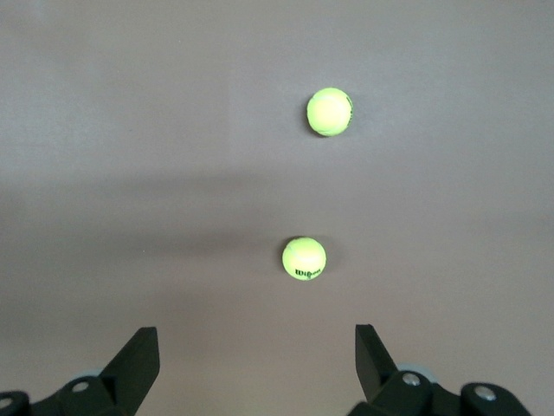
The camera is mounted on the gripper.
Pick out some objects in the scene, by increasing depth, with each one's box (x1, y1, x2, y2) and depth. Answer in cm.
- yellow tennis ball: [307, 88, 353, 136], 46.5 cm
- yellow tennis ball: [282, 237, 326, 281], 51.3 cm

